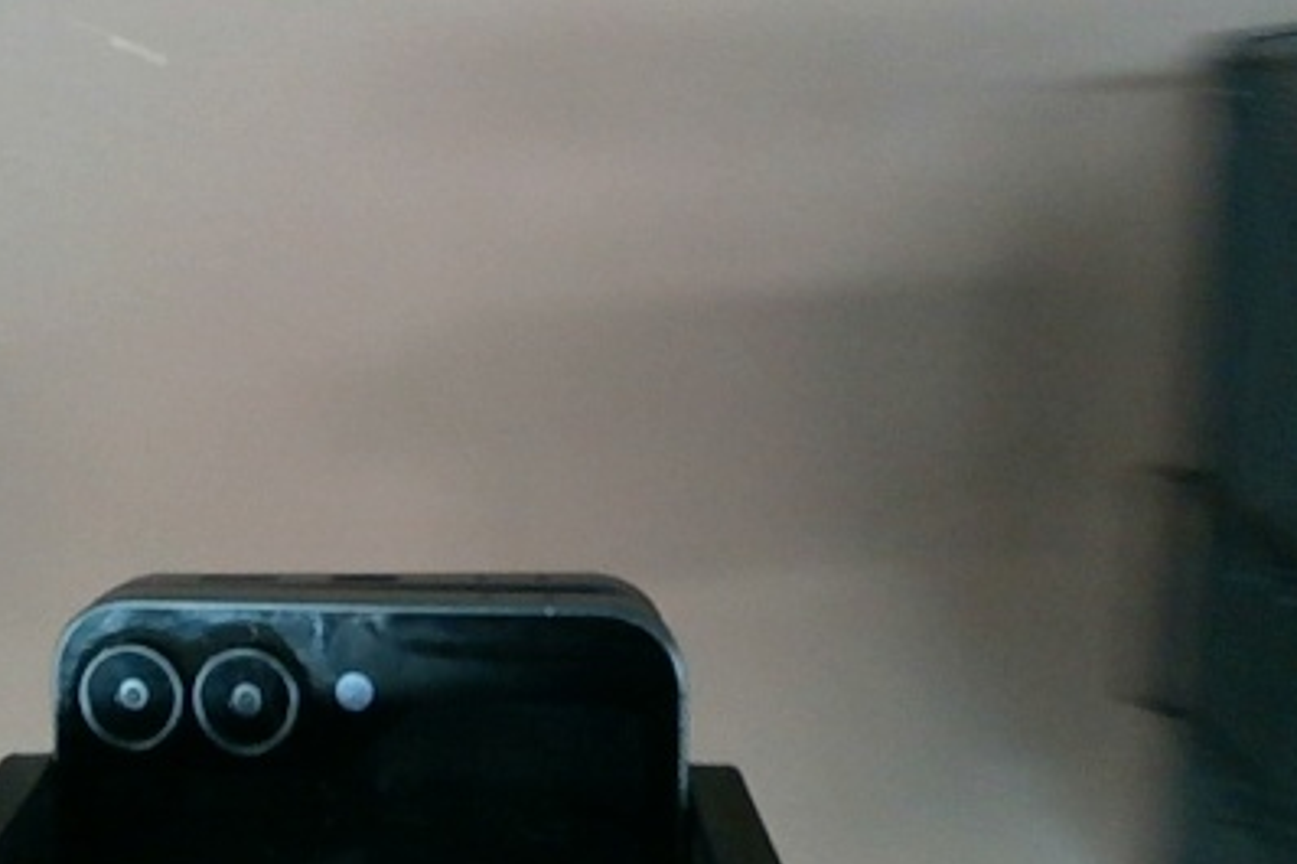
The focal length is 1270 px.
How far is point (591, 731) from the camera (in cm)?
13.8
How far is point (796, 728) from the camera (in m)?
0.432
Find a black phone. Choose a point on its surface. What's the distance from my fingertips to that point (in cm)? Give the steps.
Where the fingertips would meet: pixel (381, 813), depth ≈ 16.4 cm
Black phone: pixel (373, 813), depth ≈ 14.0 cm
Forward = object depth - fingertip depth = 14.0 - 16.4 = -2.4 cm
Right of the fingertips ≈ 0.1 cm
Down from the fingertips ≈ -0.9 cm
Distance = sqrt(forward^2 + right^2 + down^2) = sqrt((-2.4)^2 + 0.1^2 + (-0.9)^2) = 2.6 cm
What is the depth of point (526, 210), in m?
0.369
